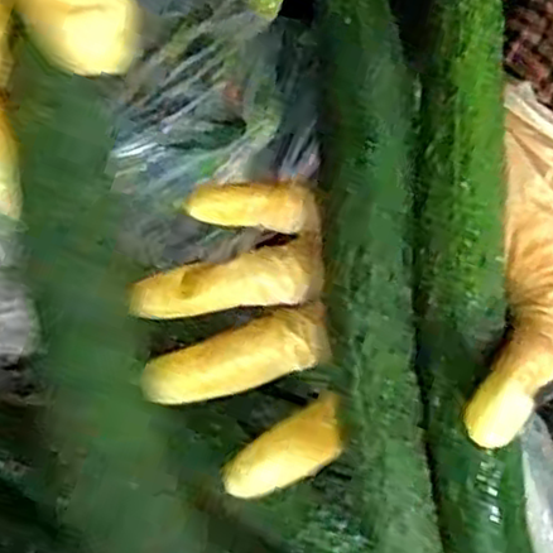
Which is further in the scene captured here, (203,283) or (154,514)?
(154,514)

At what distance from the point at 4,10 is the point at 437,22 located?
0.467 feet

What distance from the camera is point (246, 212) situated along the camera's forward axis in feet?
0.987

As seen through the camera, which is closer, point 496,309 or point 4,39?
point 4,39

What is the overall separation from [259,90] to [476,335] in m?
0.113

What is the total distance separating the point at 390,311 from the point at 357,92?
0.246 ft

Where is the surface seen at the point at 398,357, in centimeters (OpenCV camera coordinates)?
(4.2, 2.8, 29.5)

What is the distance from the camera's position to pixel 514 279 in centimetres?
30.0

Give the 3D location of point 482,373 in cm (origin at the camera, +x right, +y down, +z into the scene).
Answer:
(7.0, 3.3, 29.0)

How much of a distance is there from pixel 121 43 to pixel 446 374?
15.2 cm

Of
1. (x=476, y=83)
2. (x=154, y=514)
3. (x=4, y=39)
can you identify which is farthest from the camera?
(x=154, y=514)

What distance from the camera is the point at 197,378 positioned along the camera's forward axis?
1.011ft

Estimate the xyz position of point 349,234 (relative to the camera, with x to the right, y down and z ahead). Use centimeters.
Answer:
(2.5, -1.4, 29.2)

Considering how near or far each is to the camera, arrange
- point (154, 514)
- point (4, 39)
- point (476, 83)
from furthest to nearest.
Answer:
point (154, 514)
point (476, 83)
point (4, 39)

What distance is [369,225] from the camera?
11.36 inches

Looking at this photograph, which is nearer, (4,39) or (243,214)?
(4,39)

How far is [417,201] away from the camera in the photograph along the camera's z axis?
295 millimetres

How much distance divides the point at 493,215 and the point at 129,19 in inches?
5.33

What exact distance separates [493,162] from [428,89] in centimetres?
3.4

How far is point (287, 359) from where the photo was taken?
32.0cm

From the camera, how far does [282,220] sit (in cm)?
30.1

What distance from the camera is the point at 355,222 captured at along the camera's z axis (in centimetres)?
29.1

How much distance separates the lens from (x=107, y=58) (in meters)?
0.245
